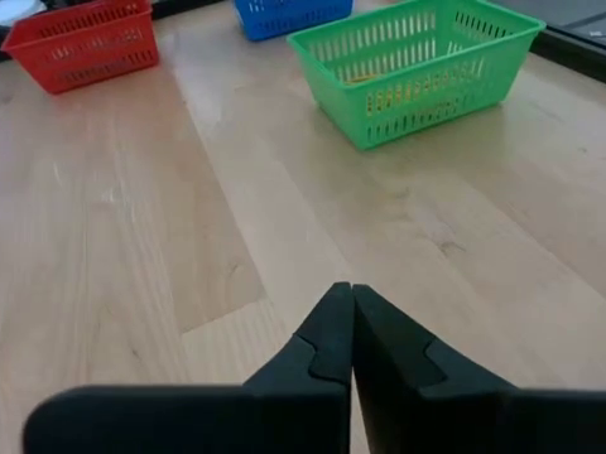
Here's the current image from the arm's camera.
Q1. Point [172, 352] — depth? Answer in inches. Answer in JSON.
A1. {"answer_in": 7.8}

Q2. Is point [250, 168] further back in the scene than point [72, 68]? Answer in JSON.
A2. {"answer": false}

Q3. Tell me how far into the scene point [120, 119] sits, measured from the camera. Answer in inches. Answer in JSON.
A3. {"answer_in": 15.4}

